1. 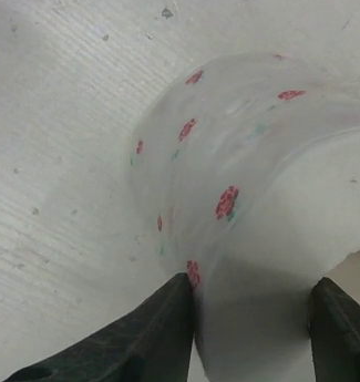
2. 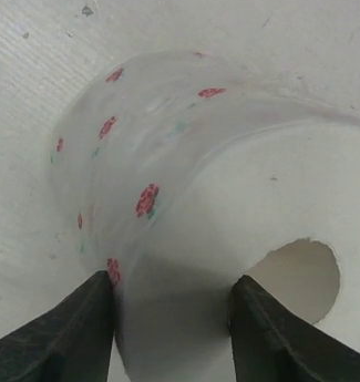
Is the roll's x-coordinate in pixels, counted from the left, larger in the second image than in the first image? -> no
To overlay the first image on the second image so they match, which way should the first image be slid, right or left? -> left
